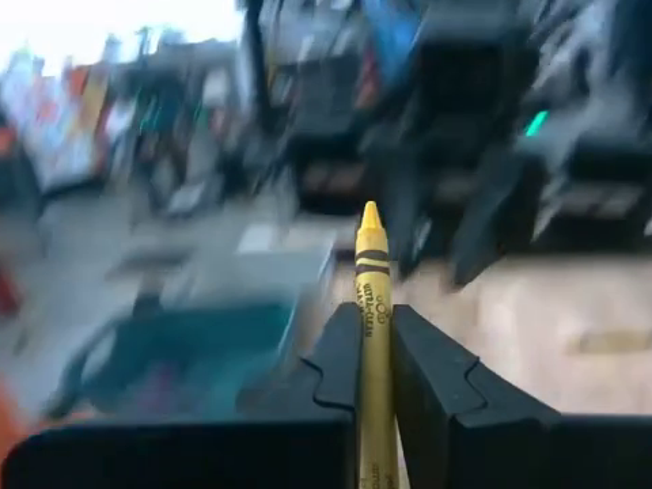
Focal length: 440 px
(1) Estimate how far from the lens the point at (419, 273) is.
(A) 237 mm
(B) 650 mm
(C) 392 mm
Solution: B
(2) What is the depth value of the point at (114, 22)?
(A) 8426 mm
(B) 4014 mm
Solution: B
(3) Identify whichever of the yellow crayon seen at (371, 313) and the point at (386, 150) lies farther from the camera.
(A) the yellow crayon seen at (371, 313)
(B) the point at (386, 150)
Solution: B
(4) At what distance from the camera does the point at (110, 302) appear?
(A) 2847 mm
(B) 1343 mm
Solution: A
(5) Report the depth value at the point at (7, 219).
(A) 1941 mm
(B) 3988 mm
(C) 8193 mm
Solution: B
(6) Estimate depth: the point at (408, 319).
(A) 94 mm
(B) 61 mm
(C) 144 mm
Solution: A
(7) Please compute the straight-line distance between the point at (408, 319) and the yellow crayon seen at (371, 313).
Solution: 8 mm
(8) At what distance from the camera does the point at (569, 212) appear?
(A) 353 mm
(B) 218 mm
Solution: B
